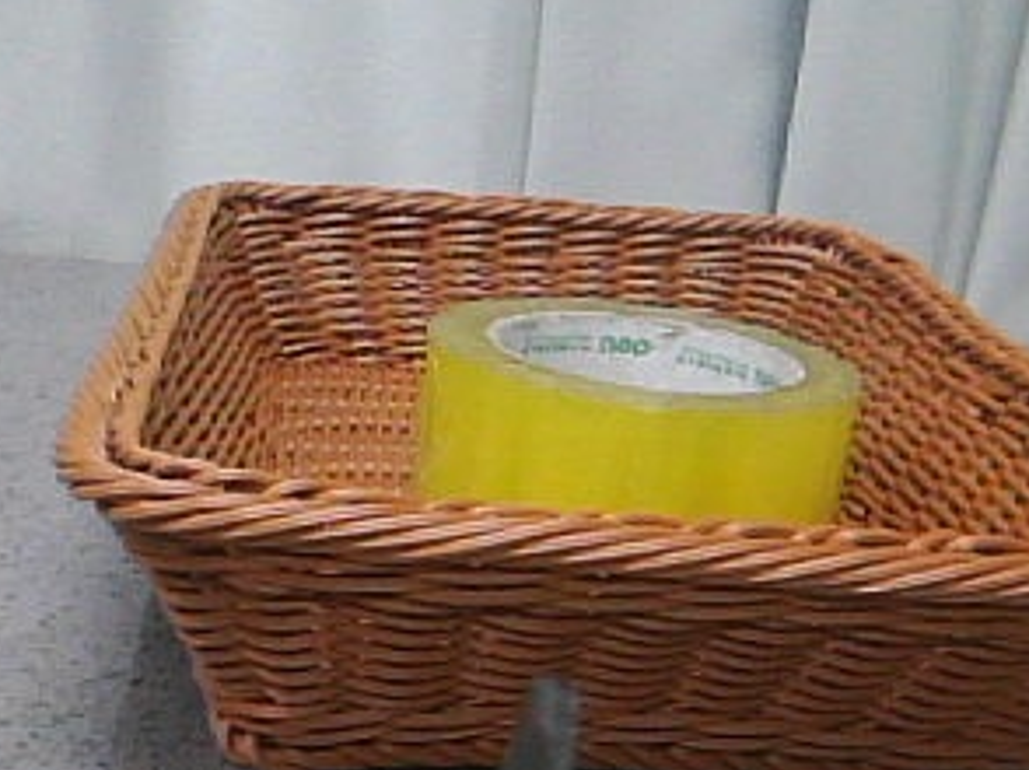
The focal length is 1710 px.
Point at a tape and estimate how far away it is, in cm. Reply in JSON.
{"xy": [561, 404], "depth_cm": 38.9}
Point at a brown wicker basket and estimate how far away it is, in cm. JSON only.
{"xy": [1020, 561], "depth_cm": 30.8}
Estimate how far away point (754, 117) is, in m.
0.765
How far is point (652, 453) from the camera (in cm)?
38.6
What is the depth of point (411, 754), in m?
0.337
